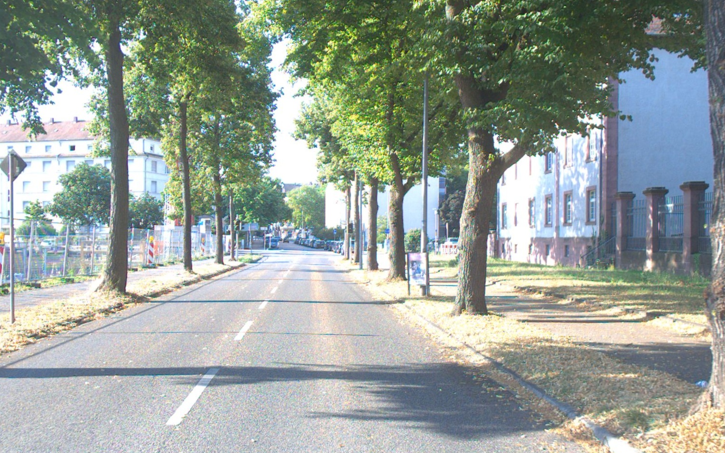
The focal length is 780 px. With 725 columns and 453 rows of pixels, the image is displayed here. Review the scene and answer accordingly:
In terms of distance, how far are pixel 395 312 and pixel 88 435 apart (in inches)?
508

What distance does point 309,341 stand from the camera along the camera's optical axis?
498 inches

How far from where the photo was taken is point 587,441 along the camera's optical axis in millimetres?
6306

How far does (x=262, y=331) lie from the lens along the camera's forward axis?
46.4 ft

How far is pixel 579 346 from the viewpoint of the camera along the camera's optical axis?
37.3 feet

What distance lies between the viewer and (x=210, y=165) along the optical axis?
145 ft

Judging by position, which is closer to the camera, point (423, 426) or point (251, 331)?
point (423, 426)

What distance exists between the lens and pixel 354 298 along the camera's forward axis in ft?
77.1

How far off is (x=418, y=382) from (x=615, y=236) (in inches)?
1332

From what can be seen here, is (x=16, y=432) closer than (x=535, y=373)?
Yes

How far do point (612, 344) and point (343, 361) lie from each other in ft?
13.6

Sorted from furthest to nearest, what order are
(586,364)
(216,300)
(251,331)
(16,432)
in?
1. (216,300)
2. (251,331)
3. (586,364)
4. (16,432)

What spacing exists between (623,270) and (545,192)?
17.9 meters

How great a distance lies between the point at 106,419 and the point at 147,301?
50.6ft

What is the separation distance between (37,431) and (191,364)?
3.65m

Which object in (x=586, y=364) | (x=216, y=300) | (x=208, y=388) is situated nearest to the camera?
(x=208, y=388)

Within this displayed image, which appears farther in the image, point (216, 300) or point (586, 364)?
point (216, 300)

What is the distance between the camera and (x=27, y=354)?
37.6 feet

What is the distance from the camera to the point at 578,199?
45.4 m

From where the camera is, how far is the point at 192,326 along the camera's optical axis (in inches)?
601

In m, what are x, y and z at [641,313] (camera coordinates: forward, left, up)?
(15.65, -5.50, -1.65)

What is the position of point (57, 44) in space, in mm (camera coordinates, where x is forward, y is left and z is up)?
(10514, 4150, 2367)

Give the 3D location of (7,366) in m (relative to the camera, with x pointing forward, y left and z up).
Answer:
(10.26, 4.77, -1.79)
